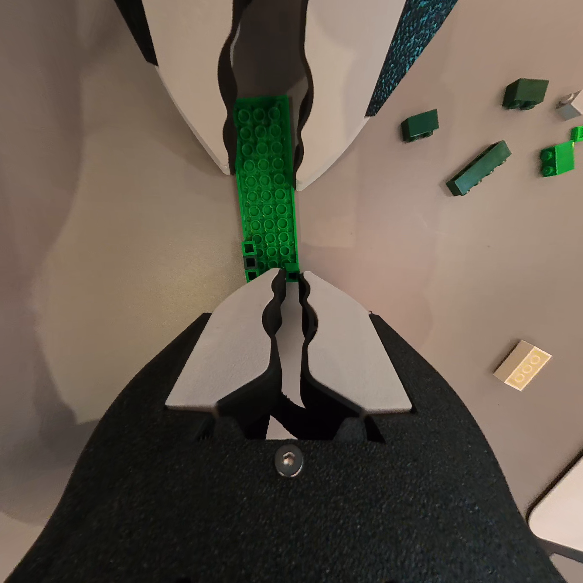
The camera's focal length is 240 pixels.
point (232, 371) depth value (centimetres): 7.2
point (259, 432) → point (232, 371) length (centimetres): 14.7
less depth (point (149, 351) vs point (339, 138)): point (339, 138)
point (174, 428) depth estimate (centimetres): 5.8
